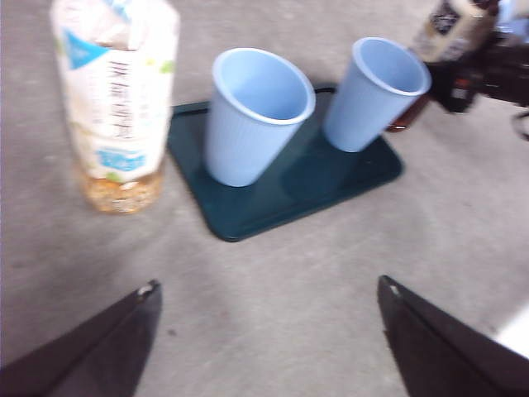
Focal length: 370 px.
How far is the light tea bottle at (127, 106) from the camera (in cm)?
22.5
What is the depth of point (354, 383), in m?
0.309
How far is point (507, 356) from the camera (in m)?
0.076
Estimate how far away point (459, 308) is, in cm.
38.3
